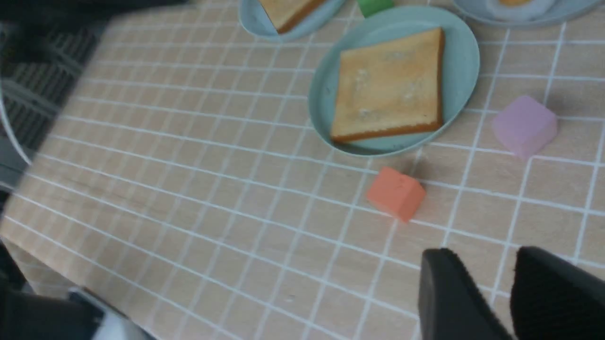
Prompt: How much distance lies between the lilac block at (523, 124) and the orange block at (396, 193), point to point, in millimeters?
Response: 117 mm

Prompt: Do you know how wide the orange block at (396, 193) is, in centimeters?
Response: 4.7 cm

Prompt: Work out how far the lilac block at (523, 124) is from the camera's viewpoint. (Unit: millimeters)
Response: 352 mm

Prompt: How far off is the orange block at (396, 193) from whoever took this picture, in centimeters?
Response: 38.1 cm

